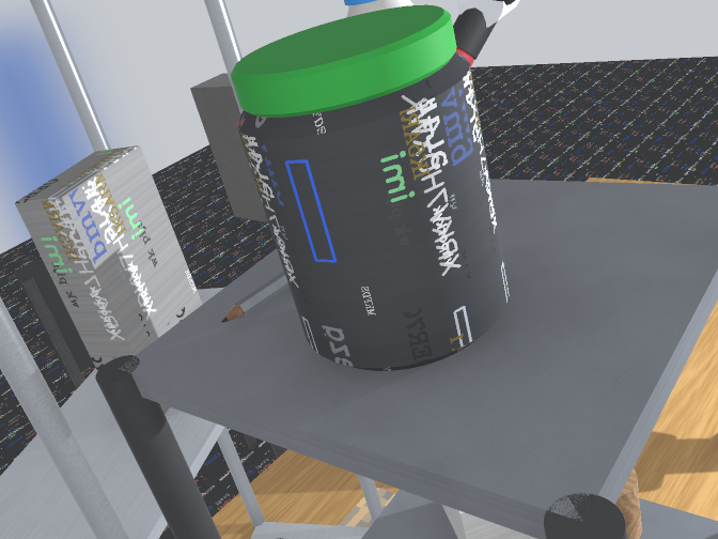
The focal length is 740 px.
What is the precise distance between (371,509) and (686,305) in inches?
22.76

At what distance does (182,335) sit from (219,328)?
0.76 inches

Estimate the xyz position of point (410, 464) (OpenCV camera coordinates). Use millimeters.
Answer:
(17, 63, 241)

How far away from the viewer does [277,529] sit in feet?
2.78

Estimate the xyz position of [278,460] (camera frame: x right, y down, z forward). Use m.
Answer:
(-0.106, 0.250, 0.968)

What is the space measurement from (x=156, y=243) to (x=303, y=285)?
287mm

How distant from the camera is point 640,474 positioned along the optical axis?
2.664 ft

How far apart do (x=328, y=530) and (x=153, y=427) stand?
0.53 metres

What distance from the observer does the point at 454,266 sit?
0.27m

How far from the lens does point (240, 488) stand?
833mm

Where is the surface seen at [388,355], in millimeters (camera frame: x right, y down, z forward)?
(11, 32, 277)

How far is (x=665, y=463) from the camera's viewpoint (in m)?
0.82

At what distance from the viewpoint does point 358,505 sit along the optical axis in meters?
0.86

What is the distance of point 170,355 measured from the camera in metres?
0.34

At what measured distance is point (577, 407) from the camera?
246 mm

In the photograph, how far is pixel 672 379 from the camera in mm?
261

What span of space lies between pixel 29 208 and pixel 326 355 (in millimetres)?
276
